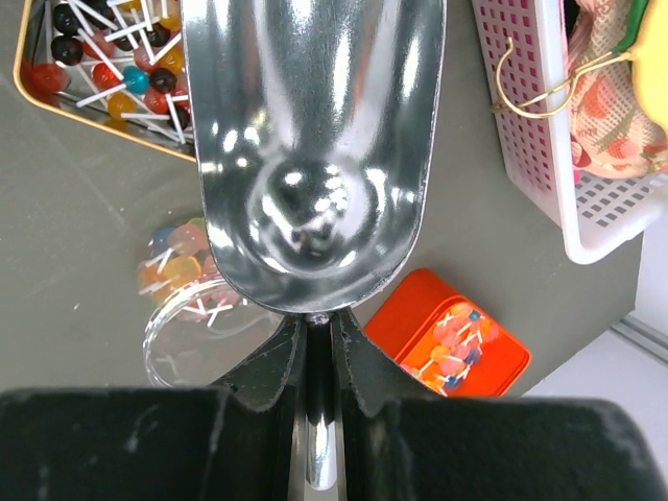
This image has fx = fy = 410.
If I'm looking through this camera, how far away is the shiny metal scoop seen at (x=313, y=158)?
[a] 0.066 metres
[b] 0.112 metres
[b]

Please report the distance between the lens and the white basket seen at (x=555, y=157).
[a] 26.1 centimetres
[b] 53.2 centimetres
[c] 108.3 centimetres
[a]

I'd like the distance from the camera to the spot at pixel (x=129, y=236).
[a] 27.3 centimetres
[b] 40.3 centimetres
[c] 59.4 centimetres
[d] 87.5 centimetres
[a]

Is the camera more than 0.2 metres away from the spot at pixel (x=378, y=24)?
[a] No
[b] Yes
[a]

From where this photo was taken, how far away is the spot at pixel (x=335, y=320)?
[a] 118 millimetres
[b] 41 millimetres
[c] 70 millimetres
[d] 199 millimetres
[a]

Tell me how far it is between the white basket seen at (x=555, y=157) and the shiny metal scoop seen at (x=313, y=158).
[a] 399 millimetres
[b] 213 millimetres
[b]

